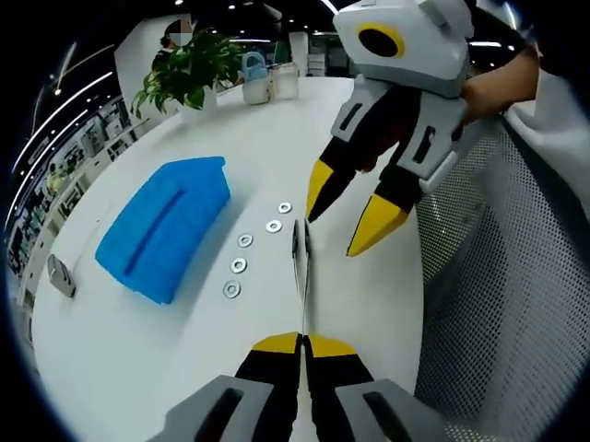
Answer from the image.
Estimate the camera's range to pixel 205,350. I'd say 0.126m.
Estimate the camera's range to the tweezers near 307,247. I'd say 0.177m.
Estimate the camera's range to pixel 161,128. I'd say 0.604m.
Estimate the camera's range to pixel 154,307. I'd say 0.147m.
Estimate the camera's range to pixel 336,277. I'd say 0.162m.
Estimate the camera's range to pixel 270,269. I'd say 0.171m.
